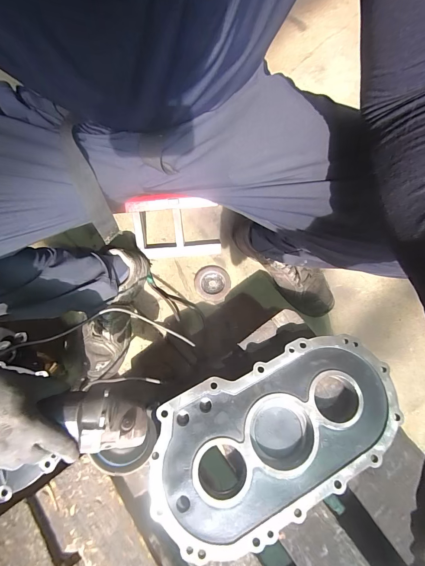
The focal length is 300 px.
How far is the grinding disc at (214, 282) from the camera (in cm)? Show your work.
Opposite edges: (213, 265), (213, 303)
Physical span: about 9.4 cm
Span in pixels = 303 - 265 = 38 px
Depth = focal length * physical span / span in pixels = 300 * 9.4 / 38 = 74.2 cm
